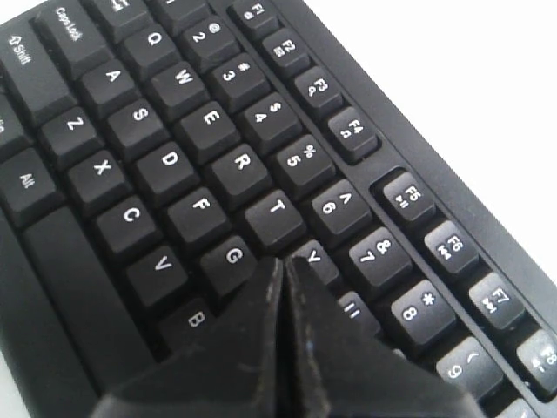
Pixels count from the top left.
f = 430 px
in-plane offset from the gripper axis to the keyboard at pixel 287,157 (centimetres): 0.2 right, 3.6 up
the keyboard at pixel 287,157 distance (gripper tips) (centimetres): 4.8
